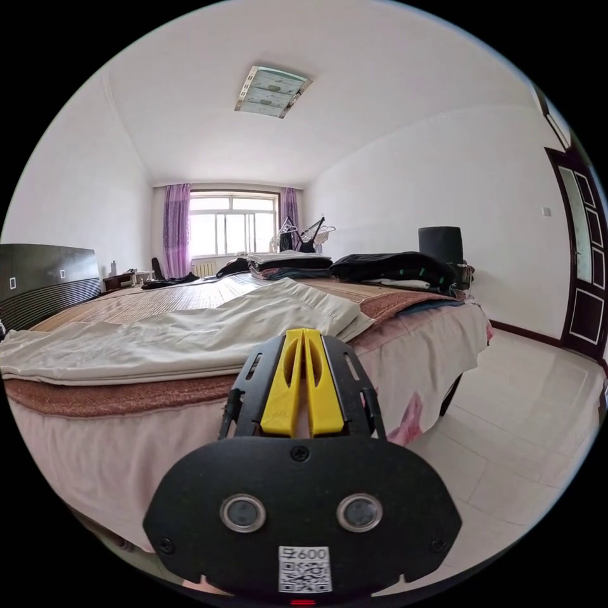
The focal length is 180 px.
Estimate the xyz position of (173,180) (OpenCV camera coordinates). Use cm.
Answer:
(-444.6, -458.5, 429.4)

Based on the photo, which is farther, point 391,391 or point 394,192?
point 394,192

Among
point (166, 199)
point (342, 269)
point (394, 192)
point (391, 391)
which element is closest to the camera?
point (391, 391)

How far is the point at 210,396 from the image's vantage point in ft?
0.72

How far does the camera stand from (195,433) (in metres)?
0.17

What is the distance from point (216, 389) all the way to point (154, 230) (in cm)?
748.1

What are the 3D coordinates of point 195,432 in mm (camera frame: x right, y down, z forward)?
(-133, 154, 173)

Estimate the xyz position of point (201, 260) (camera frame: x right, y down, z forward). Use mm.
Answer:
(-3669, -1890, 5911)

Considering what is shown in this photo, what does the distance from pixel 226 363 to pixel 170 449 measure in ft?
0.55

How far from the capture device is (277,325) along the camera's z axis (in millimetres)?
443

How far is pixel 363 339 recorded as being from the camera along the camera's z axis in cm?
35.5

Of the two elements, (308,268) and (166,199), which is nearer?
(308,268)

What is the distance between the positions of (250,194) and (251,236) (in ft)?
5.66

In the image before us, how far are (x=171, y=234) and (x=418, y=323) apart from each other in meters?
7.36

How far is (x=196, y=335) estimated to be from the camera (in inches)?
16.03

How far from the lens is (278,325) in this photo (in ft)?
1.45

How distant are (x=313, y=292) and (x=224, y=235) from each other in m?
6.79

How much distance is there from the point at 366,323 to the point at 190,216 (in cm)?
735.4

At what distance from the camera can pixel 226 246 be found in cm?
614.8

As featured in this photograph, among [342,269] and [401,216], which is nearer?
[342,269]

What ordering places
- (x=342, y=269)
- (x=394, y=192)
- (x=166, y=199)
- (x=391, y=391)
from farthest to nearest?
(x=166, y=199), (x=394, y=192), (x=342, y=269), (x=391, y=391)

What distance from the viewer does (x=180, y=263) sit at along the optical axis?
5540 millimetres

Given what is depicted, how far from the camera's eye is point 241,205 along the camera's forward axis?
6.05 metres
